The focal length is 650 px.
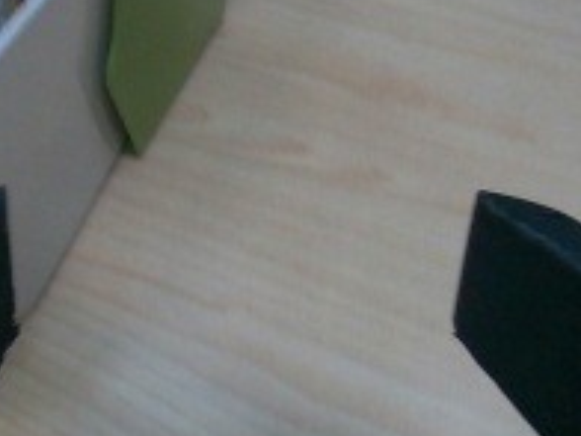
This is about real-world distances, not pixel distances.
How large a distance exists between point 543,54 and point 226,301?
24.4 centimetres

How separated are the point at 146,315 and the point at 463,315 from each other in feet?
0.498

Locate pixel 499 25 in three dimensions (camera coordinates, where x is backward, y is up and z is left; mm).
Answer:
(-394, 111, -117)

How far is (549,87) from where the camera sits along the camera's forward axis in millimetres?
363

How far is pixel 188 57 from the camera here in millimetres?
305

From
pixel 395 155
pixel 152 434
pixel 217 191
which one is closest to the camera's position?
pixel 152 434

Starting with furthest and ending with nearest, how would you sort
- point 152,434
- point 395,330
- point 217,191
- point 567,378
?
point 217,191, point 395,330, point 152,434, point 567,378

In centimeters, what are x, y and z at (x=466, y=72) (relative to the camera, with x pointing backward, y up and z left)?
(-36.1, 7.7, -9.1)

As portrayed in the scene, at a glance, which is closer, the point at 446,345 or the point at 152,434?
the point at 152,434

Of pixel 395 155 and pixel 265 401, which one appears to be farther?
pixel 395 155

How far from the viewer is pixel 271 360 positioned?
0.233 m

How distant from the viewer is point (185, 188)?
0.275 m

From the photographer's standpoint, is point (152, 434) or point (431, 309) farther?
point (431, 309)

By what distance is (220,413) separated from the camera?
0.711 ft

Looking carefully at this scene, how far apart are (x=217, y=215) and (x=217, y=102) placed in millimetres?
71

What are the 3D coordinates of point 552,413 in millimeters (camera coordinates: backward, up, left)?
(-87, -24, -32)

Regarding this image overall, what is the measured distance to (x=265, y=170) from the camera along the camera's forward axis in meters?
0.290

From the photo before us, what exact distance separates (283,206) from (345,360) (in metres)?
0.072

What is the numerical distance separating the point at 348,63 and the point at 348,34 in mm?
28

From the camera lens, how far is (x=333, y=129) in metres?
0.315

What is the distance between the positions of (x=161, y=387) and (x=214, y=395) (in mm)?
18

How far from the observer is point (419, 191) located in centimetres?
29.9

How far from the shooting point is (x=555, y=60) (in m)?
0.379
